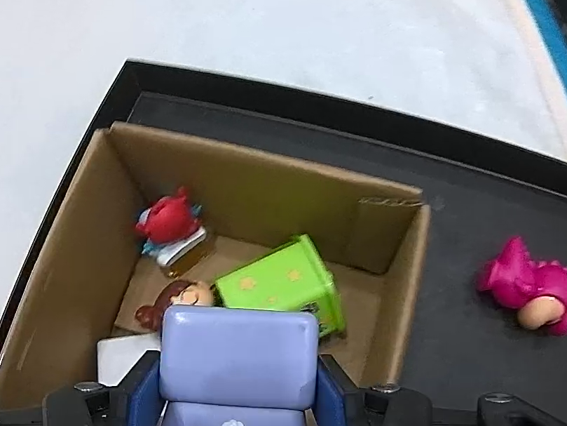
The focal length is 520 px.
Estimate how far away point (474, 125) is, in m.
0.344
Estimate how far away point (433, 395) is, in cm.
28.0
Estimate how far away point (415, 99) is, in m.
0.356
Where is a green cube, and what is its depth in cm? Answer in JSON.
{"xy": [288, 279], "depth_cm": 24.8}
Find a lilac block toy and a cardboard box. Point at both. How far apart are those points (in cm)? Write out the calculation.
Lilac block toy: at (257, 358), depth ~ 12.1 cm
Cardboard box: at (90, 279), depth ~ 26.1 cm
Gap across the image ~ 8.1 cm
Depth gap = 26.1 - 12.1 = 14.0 cm
Straight-line distance = sqrt(gap across the image**2 + depth gap**2) = sqrt(8.1**2 + 14.0**2) = 16.2 cm
